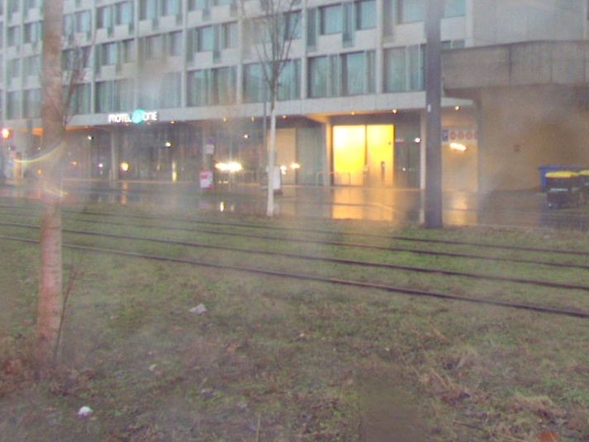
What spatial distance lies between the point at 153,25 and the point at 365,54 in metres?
20.3

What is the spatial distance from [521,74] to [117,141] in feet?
129

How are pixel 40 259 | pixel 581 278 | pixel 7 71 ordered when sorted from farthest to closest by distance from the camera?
pixel 7 71, pixel 40 259, pixel 581 278

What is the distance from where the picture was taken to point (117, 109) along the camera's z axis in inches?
2465

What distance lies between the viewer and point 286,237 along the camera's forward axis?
1486cm

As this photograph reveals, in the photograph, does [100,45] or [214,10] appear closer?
[214,10]

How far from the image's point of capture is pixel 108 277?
33.0 feet

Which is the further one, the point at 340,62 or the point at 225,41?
the point at 225,41

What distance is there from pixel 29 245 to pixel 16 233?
87.7 inches

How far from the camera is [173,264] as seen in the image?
10824 mm

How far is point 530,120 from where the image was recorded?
43.1 m

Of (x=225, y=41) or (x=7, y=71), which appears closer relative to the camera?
(x=225, y=41)

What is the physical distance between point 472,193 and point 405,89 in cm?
630

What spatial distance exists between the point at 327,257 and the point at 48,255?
4.05 metres

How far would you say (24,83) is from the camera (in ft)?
236

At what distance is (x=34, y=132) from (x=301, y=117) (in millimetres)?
31774

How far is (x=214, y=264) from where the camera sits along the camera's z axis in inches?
435

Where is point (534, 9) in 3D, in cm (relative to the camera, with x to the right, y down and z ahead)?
(1324, -1125, 4378)

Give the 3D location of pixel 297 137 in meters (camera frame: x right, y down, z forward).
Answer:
(0.21, -5.12, 51.91)

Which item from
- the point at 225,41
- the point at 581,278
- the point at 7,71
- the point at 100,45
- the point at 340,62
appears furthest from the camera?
the point at 7,71

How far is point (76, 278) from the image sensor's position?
9963 millimetres

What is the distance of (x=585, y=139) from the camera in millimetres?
47609

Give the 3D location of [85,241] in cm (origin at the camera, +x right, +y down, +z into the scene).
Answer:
(-348, 30, 1422)
